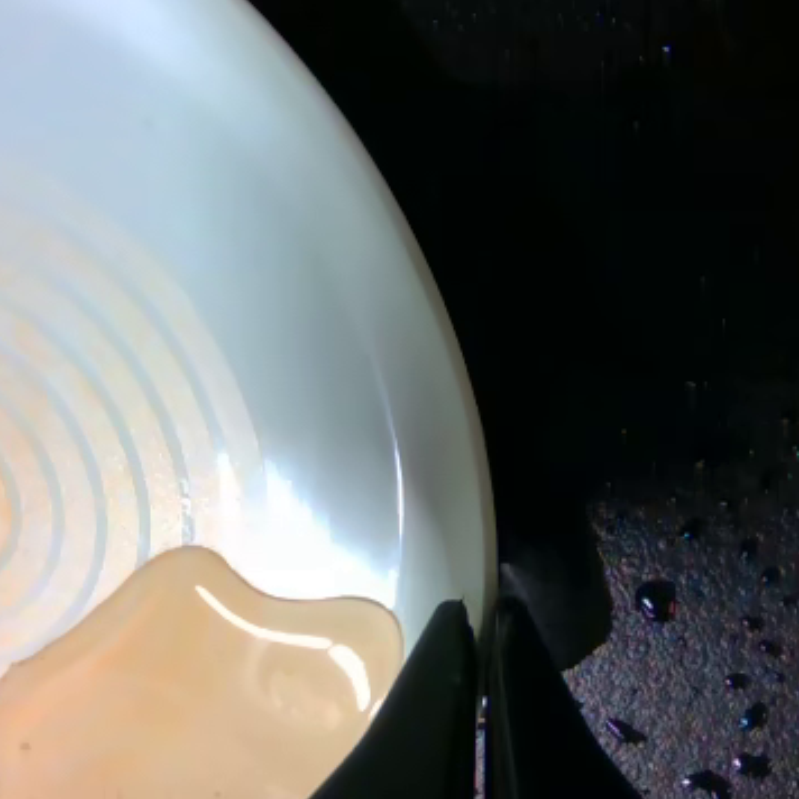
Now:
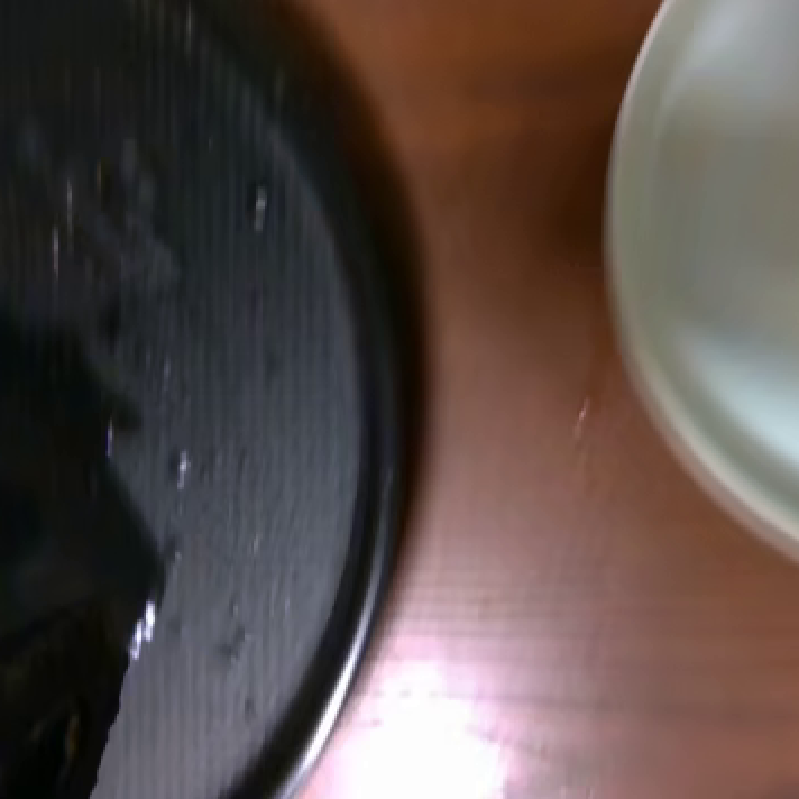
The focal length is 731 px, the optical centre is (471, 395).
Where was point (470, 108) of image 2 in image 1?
out of view
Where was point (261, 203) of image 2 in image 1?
out of view
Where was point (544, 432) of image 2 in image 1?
out of view
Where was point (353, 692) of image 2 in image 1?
out of view
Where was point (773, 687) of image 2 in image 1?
out of view
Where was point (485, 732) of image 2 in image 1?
out of view
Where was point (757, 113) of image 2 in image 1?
out of view
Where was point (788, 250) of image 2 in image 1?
out of view
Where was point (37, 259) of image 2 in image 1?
out of view
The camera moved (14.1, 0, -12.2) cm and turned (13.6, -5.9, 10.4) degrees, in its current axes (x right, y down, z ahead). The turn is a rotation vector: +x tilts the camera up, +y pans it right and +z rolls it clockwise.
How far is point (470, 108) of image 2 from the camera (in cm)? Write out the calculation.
In image 1: out of view, so can't triangulate
Depth by eye ≈ 20.8 cm
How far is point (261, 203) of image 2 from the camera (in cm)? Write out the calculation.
In image 1: out of view, so can't triangulate
Depth by eye ≈ 21.5 cm
